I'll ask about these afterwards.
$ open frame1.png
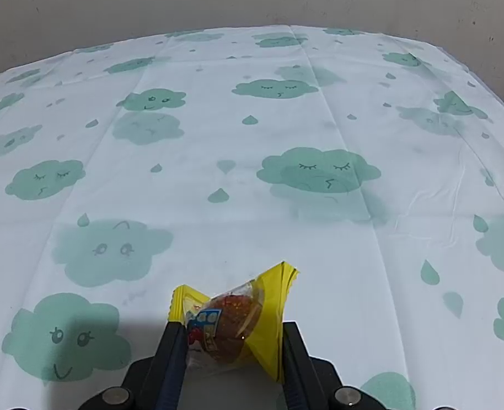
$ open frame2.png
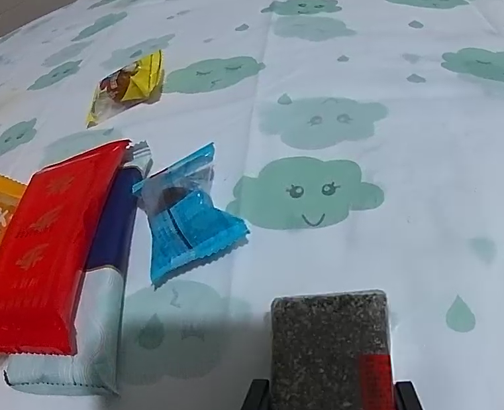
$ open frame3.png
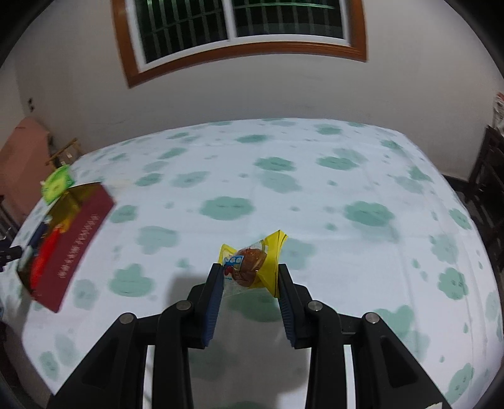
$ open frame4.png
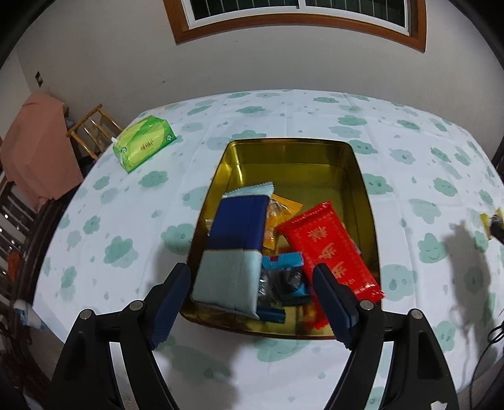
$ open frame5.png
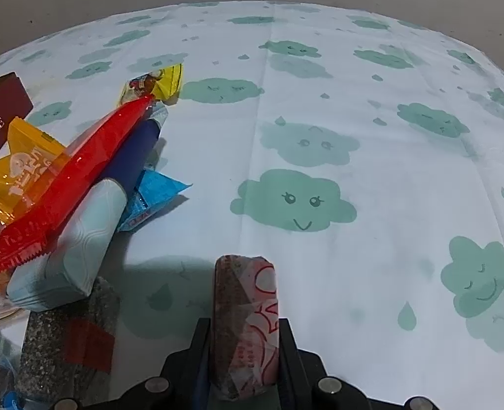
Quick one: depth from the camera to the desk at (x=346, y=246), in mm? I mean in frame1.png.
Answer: 158
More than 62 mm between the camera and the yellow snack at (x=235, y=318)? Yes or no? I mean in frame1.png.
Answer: Yes.
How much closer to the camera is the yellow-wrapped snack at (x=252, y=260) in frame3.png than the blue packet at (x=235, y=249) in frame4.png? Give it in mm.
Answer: 49
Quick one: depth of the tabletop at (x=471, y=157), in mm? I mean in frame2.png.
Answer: 175
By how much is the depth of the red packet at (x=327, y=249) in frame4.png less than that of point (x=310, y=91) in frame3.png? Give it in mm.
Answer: 736
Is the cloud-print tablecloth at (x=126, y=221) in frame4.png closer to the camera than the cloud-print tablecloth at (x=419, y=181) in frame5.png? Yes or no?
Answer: No.
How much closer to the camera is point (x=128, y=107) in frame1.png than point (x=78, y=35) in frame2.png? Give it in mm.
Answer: 144
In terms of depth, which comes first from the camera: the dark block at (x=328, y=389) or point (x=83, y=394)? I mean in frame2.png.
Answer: dark block at (x=328, y=389)
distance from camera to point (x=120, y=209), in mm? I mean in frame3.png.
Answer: 281
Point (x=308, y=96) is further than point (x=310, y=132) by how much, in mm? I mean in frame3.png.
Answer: 523
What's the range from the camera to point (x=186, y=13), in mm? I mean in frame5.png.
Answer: 420
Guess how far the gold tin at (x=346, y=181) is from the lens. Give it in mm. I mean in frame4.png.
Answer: 250
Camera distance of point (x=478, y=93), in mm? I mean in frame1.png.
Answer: 310
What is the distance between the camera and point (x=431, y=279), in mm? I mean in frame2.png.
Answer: 139
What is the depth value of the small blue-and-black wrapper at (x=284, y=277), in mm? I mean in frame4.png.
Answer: 161
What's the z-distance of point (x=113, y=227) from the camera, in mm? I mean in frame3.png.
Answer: 254
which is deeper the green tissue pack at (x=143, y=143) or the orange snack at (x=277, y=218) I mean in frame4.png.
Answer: green tissue pack
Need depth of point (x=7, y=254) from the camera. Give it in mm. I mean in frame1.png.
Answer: 159
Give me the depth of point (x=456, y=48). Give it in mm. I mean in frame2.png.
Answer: 242
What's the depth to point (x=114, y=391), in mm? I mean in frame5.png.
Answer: 104
